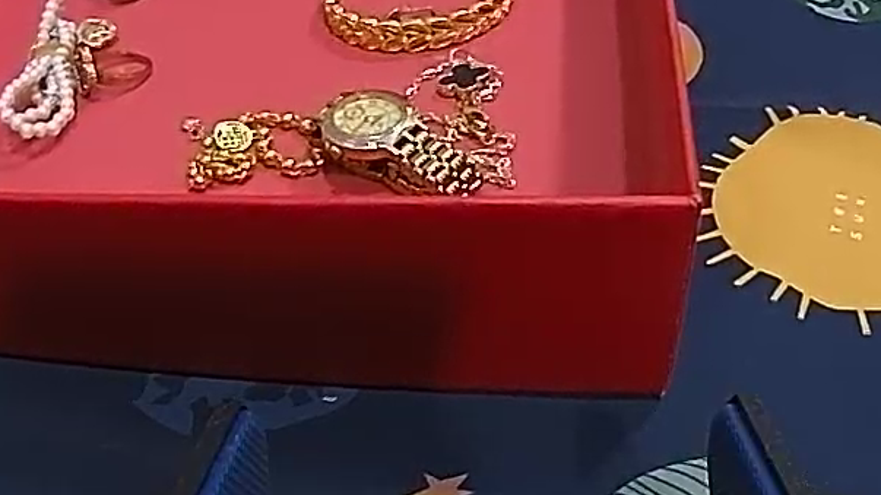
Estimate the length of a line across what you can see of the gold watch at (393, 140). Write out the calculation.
Actual size ~ 4.3 cm
Edge pixels: (320, 112), (491, 178)
Size in the image = sqrt((491 - 320)**2 + (178 - 112)**2) = 183 px
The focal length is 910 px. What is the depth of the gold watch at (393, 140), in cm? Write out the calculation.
Depth = focal length * actual size / size in the image = 910 * 4.3 / 183 = 21.4 cm
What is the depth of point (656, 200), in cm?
13.3
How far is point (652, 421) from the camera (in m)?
0.16
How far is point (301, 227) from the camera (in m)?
0.14
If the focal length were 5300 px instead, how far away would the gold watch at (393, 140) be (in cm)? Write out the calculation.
Depth = focal length * actual size / size in the image = 5300 * 4.3 / 183 = 124.5 cm
